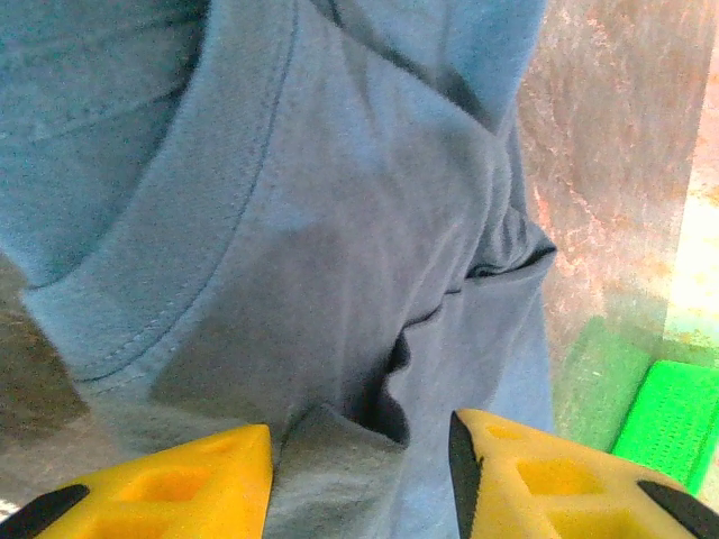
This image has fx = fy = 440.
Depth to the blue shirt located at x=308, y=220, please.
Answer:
0.095 meters
